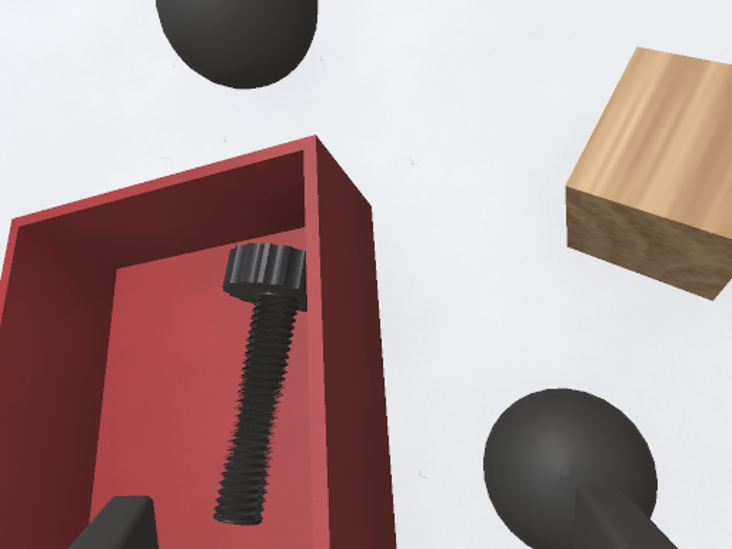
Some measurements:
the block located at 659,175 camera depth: 136 mm
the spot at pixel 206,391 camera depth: 211 mm
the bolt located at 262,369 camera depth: 177 mm
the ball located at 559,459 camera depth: 126 mm
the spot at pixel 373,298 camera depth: 196 mm
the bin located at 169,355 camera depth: 222 mm
